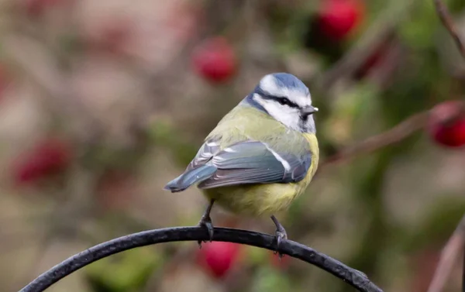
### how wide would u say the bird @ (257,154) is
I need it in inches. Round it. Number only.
2

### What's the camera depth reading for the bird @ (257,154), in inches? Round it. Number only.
19

